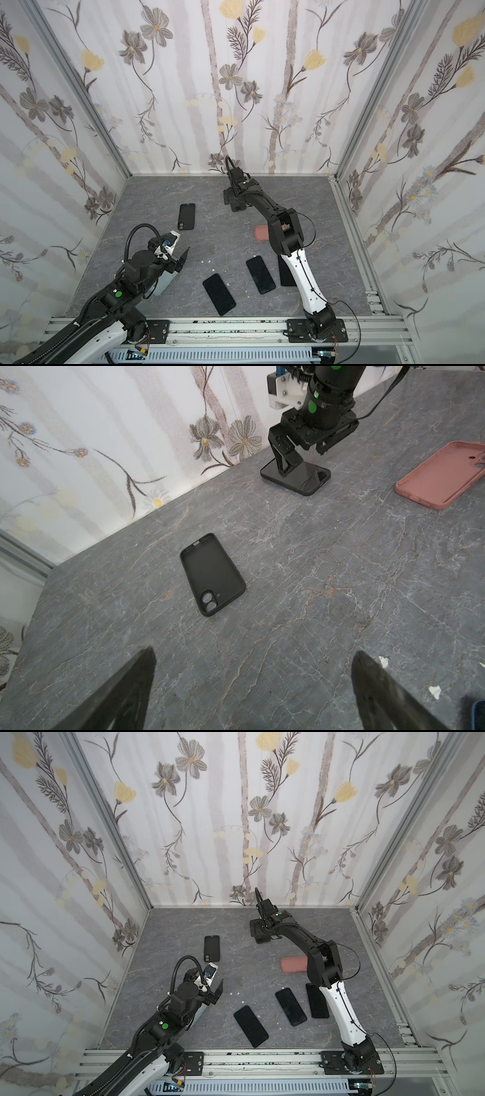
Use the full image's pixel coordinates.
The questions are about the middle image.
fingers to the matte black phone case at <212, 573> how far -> 0.265 m
